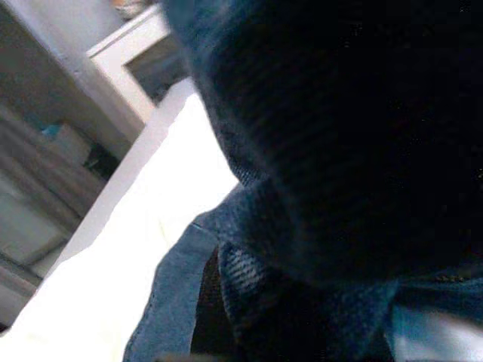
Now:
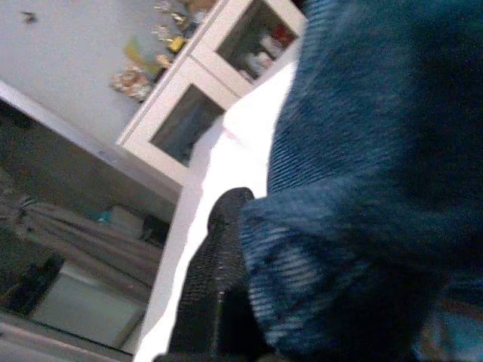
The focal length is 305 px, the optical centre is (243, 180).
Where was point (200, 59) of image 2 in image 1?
out of view
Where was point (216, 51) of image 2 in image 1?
out of view
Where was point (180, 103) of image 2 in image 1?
[170, 37]
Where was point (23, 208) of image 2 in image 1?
out of view
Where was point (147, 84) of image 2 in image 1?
[139, 3]
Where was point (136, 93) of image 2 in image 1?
[124, 8]
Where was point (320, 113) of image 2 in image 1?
moved
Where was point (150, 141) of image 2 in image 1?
[126, 65]
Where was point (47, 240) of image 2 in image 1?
out of view
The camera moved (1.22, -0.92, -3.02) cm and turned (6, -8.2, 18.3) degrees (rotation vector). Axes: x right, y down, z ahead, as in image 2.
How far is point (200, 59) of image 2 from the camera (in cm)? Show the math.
Same point in image 1: out of view, so can't triangulate
Depth ≈ 99.2 cm
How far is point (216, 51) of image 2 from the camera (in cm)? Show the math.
Same point in image 1: out of view, so can't triangulate
Depth ≈ 100.3 cm
